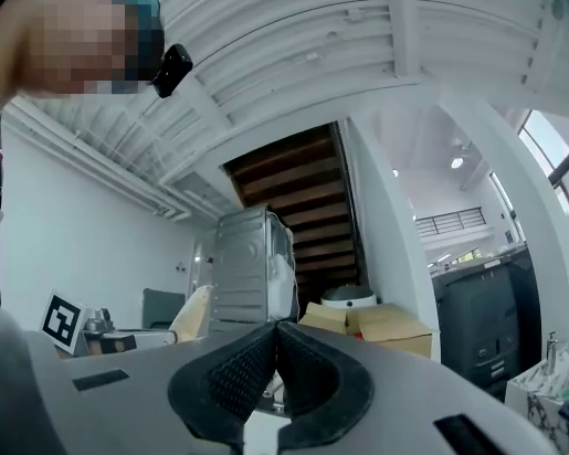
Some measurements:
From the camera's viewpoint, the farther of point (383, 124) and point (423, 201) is point (423, 201).
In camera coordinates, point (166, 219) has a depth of 2.2 metres.
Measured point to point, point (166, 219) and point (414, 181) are 7.1 metres apart.
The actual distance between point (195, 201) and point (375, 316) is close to 2.2 metres.
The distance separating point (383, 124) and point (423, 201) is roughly 3.2 metres.
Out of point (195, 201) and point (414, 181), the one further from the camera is point (414, 181).
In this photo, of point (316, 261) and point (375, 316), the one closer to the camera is point (375, 316).
